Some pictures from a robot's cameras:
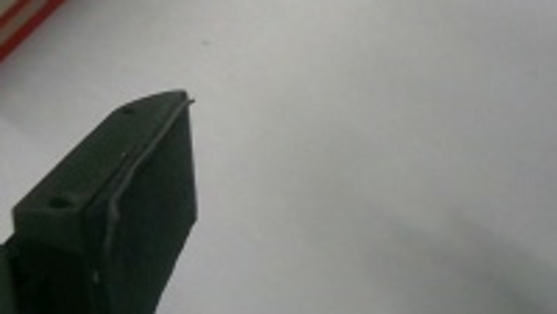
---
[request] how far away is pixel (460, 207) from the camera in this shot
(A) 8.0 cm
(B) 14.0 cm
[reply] B
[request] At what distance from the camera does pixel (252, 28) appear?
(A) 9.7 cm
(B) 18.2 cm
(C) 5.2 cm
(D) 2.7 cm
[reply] B
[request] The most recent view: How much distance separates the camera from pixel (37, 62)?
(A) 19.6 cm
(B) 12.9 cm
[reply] A
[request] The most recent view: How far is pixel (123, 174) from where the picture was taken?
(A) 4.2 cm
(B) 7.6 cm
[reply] B
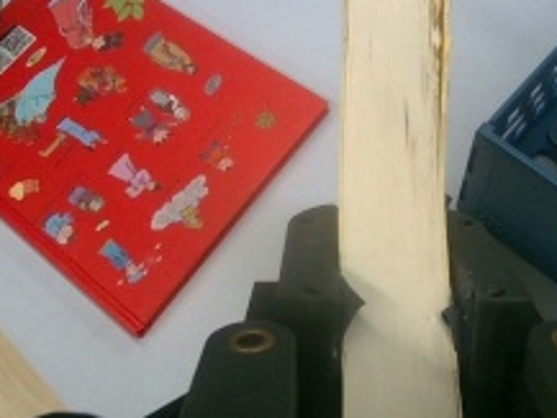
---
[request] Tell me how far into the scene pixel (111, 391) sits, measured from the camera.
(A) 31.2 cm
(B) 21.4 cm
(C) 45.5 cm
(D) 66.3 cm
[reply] A
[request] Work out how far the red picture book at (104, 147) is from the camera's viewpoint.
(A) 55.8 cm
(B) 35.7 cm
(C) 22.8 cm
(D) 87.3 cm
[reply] B
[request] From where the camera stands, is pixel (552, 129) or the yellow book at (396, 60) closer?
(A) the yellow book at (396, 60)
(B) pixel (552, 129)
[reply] A
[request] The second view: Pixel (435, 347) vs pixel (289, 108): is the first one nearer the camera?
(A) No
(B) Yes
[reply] B
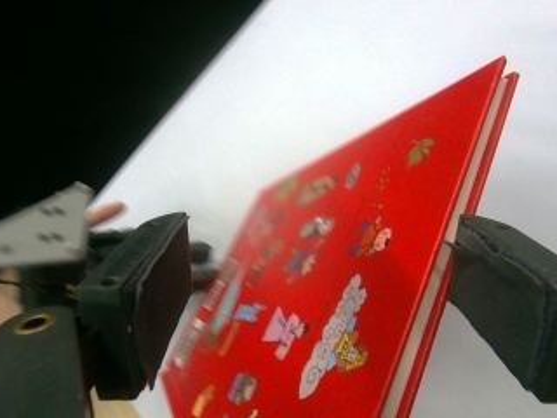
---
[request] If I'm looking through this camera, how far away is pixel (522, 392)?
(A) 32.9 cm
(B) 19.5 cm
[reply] B
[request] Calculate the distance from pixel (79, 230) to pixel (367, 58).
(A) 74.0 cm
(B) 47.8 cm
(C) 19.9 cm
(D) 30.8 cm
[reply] D
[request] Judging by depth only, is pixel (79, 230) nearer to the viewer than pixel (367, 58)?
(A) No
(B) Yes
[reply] B
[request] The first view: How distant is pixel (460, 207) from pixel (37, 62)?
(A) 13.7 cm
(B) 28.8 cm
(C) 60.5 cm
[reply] A
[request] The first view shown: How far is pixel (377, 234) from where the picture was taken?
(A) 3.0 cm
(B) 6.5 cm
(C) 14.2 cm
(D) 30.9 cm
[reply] C
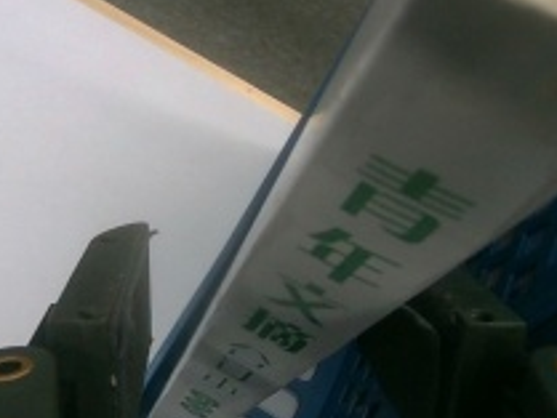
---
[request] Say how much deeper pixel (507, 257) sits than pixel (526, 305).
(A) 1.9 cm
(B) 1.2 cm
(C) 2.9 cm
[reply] C
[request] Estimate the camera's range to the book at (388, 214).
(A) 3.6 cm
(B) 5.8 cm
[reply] B
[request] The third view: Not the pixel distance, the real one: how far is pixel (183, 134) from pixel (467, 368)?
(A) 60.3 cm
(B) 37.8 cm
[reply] B
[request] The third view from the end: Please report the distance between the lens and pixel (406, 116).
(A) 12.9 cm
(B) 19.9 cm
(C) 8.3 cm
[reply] C
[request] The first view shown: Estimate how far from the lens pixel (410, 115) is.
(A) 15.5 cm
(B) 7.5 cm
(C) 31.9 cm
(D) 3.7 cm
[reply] A
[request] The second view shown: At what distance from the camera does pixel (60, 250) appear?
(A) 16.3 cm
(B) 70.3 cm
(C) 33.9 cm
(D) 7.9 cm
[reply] C
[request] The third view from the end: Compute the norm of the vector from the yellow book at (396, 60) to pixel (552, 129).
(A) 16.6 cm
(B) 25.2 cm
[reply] B
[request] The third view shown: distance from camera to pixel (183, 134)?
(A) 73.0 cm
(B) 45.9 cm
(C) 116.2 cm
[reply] B
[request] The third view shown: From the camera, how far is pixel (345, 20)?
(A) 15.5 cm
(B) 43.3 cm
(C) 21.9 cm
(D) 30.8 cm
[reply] B
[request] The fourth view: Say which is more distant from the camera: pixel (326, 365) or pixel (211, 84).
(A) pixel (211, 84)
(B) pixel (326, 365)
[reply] A
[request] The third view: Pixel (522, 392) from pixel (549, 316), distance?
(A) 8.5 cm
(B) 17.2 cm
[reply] B
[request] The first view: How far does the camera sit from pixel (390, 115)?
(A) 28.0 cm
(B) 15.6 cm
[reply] B
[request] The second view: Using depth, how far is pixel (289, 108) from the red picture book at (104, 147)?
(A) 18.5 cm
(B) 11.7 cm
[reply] B
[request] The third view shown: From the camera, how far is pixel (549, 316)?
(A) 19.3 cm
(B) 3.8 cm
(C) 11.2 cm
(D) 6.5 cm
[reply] D
